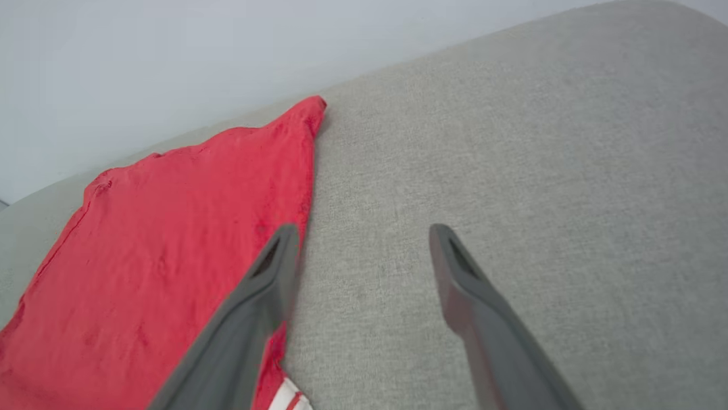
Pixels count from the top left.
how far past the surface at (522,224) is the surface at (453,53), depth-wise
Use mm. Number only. 166
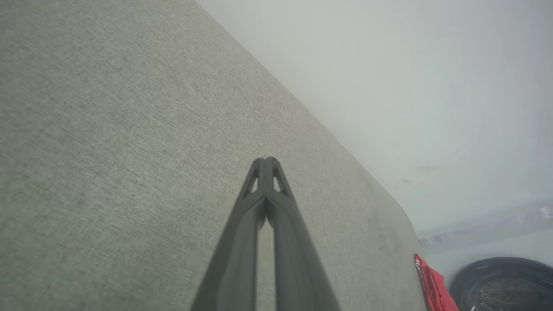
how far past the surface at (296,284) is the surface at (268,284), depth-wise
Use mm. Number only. 140
